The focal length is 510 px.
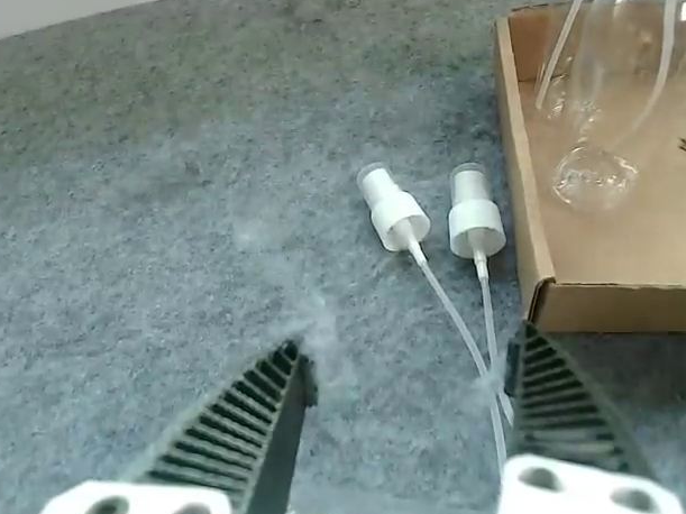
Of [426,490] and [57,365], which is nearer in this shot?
[426,490]

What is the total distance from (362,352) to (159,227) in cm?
13.2

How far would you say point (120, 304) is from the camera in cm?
24.5

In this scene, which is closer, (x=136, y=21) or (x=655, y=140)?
(x=655, y=140)

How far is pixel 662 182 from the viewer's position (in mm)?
226

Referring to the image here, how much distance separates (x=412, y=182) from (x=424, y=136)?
32 mm

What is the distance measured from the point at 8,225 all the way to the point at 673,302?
1.066 feet

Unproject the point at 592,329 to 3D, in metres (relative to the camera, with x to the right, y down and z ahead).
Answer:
(0.095, 0.028, 0.193)

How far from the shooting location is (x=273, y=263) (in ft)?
0.794

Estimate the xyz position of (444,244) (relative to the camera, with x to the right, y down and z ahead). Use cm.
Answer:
(4.6, -0.6, 23.1)

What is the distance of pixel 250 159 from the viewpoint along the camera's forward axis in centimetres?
28.2

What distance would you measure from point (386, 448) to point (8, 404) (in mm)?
170

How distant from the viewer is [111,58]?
363mm

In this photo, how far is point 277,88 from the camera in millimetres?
312

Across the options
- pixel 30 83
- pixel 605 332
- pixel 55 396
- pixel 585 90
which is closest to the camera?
pixel 605 332

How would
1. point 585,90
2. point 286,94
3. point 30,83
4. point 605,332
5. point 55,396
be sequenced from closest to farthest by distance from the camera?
1. point 605,332
2. point 55,396
3. point 585,90
4. point 286,94
5. point 30,83

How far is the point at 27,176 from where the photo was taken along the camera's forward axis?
31.0cm

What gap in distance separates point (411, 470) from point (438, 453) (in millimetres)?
11

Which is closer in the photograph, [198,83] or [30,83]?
[198,83]

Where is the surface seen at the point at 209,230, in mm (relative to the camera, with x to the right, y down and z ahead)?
(-68, -14, 260)

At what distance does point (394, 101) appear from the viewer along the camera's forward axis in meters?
0.287

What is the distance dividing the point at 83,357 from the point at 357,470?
13.7 cm

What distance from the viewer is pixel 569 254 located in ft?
0.704
